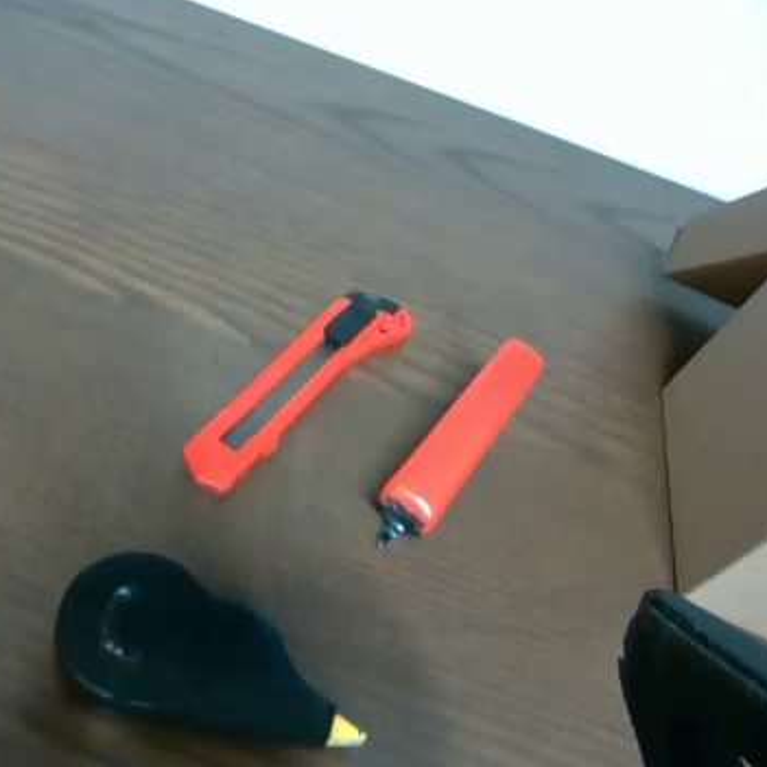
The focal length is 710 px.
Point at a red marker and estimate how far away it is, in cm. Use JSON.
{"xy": [422, 490], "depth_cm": 25.3}
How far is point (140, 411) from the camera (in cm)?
27.8
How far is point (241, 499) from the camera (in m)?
0.265
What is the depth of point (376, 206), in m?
0.427
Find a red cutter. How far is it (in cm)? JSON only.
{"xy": [363, 326], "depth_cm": 32.6}
